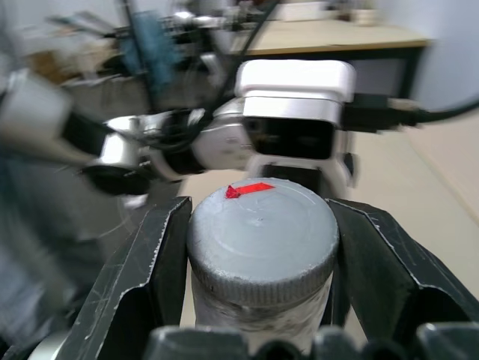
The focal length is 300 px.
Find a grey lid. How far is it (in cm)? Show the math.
Pixel: (261, 232)
Endpoints: (187, 242), (337, 242)
Size in the image = 337 - 187 = 150 px
True size ≈ 4.2 cm
Depth = focal length · true size / size in the image = 300 · 4.2 / 150 = 8.4 cm
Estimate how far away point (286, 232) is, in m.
0.087
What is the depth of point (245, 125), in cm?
14.1
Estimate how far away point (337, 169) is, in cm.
14.9
